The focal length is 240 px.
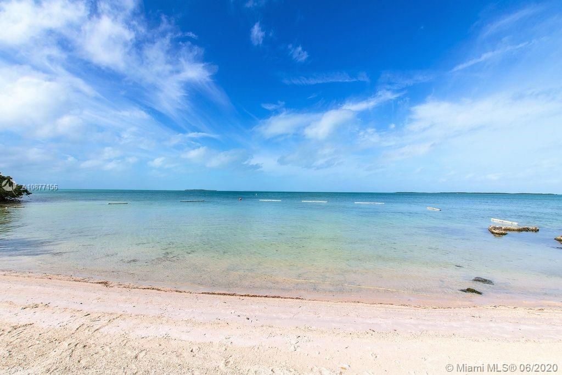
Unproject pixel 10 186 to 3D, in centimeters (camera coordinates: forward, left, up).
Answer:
(4350, 4910, 10)

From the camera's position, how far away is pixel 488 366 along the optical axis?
12.9ft

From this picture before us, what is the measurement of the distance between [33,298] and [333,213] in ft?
110

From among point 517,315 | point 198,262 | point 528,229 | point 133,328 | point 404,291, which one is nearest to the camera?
point 133,328

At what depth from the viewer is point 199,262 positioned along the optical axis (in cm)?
1084

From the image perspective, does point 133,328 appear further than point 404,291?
No

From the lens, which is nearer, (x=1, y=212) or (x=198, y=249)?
(x=198, y=249)

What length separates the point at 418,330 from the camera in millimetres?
5207

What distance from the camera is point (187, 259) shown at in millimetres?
11164

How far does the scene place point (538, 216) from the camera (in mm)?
36562

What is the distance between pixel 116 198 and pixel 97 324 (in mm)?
89490

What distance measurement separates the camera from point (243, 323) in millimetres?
5312

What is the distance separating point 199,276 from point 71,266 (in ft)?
18.1

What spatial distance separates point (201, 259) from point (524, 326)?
10.9m

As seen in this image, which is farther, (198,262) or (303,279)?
(198,262)

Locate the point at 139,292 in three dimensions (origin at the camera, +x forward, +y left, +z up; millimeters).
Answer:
(7133, 4226, -3122)

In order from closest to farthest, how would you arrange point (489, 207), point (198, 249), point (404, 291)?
point (404, 291)
point (198, 249)
point (489, 207)

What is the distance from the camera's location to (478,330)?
5254 mm

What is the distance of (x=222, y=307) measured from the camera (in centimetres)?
616

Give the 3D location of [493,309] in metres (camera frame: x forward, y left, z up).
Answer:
(6.59, -5.84, -3.35)

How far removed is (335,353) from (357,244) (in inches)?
455

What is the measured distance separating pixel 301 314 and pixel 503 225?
3159 cm

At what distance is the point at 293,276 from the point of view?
9.31 m
